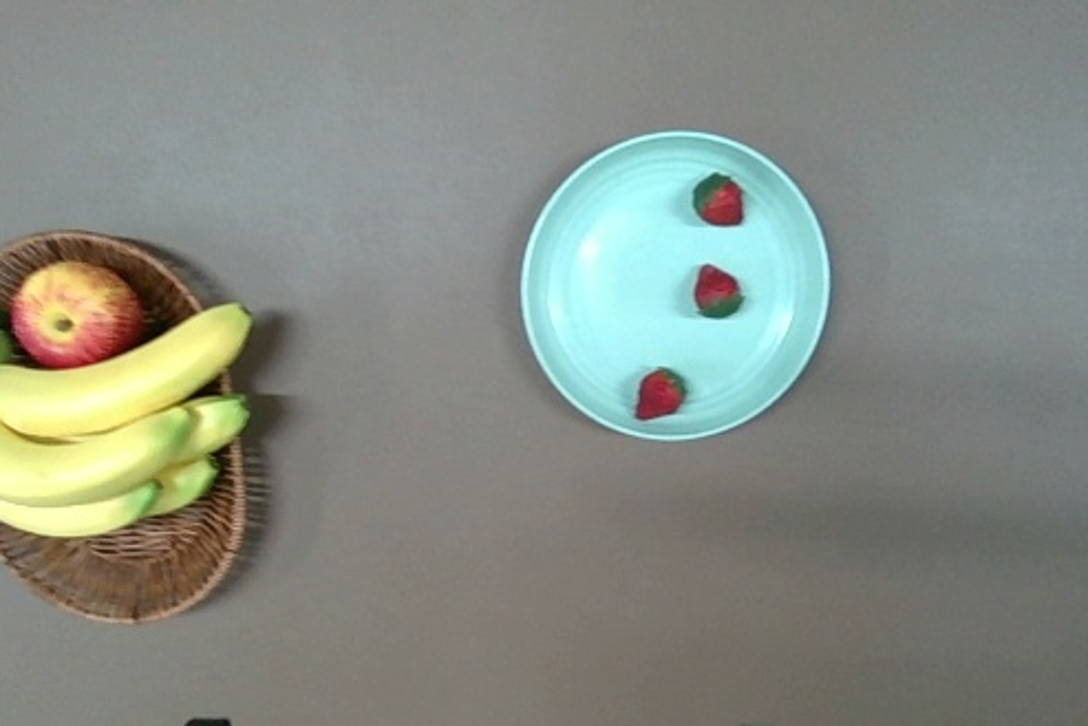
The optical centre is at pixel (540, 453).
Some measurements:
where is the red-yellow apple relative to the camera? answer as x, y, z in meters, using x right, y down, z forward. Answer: (-0.292, -0.086, 0.535)
